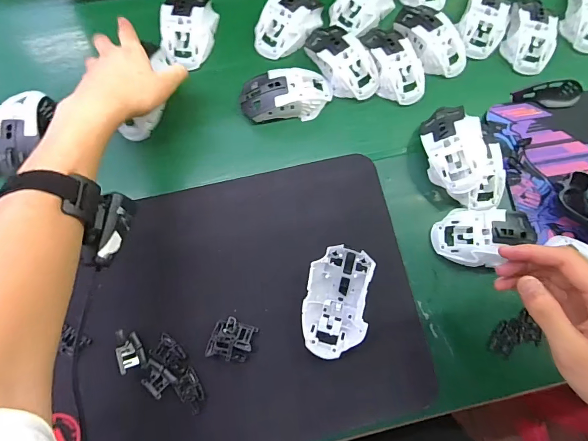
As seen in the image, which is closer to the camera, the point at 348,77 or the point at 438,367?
the point at 438,367

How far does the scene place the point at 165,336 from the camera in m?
0.409

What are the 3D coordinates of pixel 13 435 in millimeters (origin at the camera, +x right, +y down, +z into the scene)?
(-153, 118, 210)

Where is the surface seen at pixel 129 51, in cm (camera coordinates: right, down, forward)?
(-17.8, -18.4, 41.4)

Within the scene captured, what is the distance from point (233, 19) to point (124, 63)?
0.637ft

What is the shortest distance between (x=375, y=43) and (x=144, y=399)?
500 millimetres

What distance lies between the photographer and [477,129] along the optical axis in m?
0.412

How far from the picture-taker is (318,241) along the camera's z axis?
1.506 feet

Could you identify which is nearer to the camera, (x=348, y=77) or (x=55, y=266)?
(x=55, y=266)

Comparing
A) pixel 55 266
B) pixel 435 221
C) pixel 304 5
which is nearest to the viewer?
pixel 55 266

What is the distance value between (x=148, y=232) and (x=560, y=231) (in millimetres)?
484

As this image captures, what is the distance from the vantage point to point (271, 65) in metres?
0.503

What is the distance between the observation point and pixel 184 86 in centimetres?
49.0

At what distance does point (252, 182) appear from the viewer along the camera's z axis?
461 mm

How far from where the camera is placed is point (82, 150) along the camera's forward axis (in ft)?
1.034

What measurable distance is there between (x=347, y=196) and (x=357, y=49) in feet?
0.625

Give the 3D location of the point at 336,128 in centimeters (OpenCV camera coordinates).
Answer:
(5.6, -11.9, 47.6)

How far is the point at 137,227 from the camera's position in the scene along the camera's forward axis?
0.423 metres

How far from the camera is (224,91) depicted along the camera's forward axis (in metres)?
0.495

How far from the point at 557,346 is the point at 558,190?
0.237 meters

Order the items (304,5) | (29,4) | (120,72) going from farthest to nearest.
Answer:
1. (29,4)
2. (304,5)
3. (120,72)

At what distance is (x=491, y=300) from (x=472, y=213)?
0.103 metres

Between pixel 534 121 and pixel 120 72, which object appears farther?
pixel 534 121
